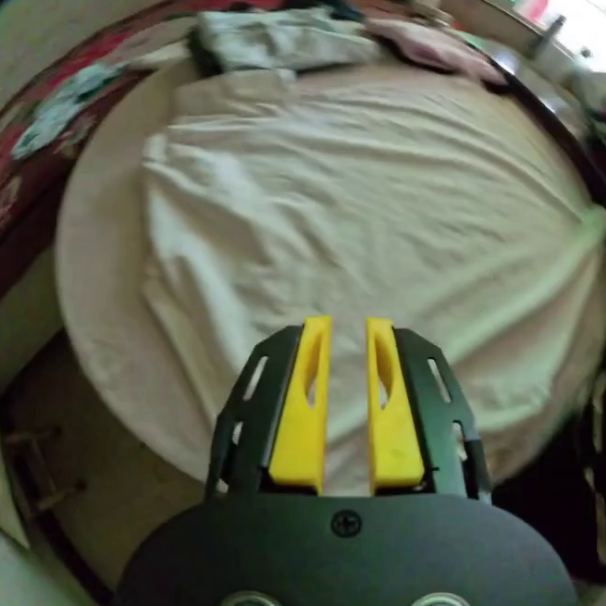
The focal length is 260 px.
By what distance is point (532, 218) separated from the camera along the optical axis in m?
0.275

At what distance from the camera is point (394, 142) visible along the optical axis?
0.972ft

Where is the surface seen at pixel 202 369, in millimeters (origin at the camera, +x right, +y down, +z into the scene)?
(-89, 56, 214)

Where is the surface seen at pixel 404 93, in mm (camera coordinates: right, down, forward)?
(154, -361, 338)

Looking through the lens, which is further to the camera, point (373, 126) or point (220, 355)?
point (373, 126)

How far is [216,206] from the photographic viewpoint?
259 mm

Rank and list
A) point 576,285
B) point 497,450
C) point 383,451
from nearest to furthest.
1. point 383,451
2. point 497,450
3. point 576,285

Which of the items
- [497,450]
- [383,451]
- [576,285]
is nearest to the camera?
[383,451]

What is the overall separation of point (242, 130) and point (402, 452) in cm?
36.7

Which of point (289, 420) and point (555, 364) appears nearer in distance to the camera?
point (289, 420)

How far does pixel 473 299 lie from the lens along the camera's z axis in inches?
9.27

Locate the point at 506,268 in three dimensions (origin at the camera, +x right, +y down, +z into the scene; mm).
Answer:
(241, -46, 247)

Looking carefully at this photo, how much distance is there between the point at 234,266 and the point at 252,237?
3.4 centimetres

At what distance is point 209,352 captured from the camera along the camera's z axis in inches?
8.58

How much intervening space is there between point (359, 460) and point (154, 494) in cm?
106.0

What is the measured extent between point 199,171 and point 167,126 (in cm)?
12.6

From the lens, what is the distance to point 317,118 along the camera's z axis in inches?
11.94

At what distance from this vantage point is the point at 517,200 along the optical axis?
0.928 feet

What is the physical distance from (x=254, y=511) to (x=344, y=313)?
19.4cm

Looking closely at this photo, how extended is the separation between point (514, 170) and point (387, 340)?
43.9 centimetres

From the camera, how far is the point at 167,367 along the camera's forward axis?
0.703 ft

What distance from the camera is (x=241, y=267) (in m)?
0.240

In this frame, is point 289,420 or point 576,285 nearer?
point 289,420
